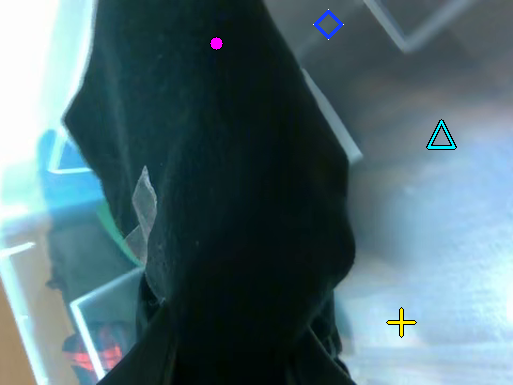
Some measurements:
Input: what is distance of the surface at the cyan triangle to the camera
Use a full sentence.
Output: Along the camera's viewing axis, the surface at the cyan triangle is 151mm out.
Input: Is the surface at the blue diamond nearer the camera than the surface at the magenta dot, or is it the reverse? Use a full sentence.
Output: Comparing the surface at the blue diamond with the surface at the magenta dot, the nearer to the camera is the surface at the magenta dot.
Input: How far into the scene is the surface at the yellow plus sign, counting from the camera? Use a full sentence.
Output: From where the picture was taken, the surface at the yellow plus sign is about 185mm away.
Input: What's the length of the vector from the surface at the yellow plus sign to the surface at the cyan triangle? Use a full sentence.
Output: The actual distance between the surface at the yellow plus sign and the surface at the cyan triangle is close to 97mm.
